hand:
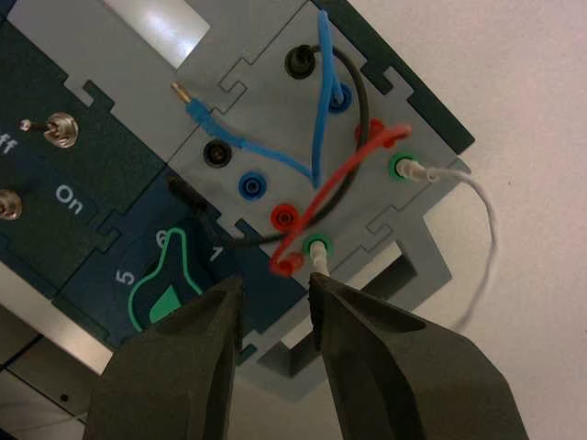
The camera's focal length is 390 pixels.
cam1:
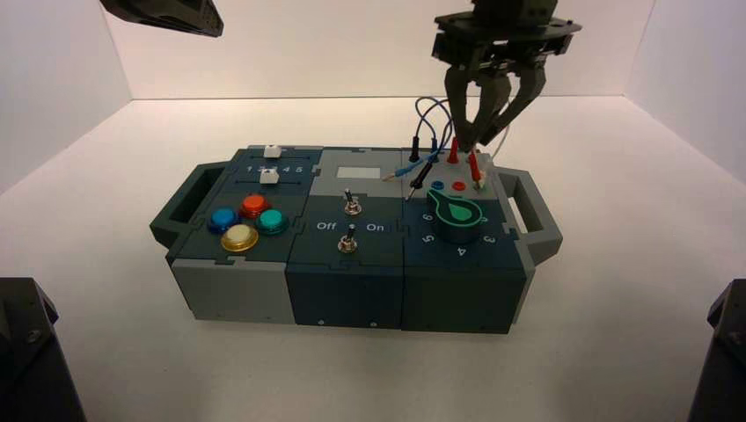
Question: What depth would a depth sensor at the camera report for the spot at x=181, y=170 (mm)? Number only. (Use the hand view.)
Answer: 189

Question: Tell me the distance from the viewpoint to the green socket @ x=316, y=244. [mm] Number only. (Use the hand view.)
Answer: 199

